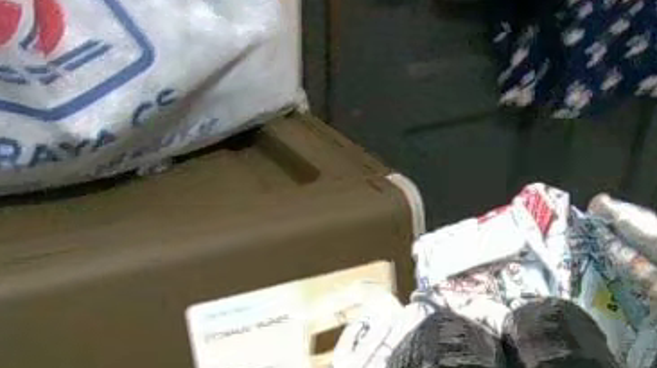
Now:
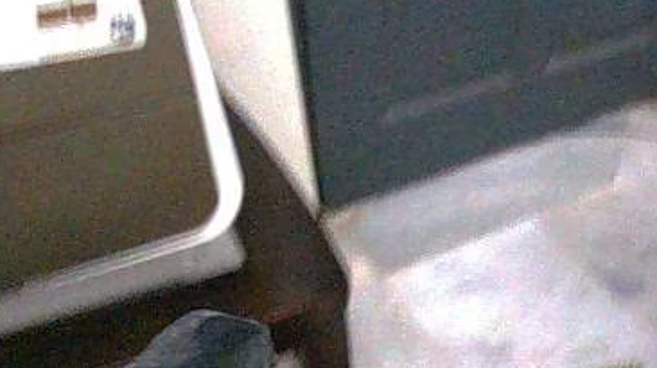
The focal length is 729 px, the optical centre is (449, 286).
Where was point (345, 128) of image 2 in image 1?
hidden
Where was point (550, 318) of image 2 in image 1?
out of view
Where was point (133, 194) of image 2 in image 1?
out of view
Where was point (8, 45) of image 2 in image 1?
out of view
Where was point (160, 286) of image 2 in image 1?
out of view
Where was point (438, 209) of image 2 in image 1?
out of view
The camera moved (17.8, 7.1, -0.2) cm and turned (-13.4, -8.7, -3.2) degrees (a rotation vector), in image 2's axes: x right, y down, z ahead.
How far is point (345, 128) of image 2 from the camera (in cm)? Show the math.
Match in image 1: hidden, so can't triangulate
Estimated depth ≈ 105.1 cm
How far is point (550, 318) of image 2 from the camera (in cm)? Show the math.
Match in image 1: out of view, so can't triangulate
Estimated depth ≈ 102.8 cm
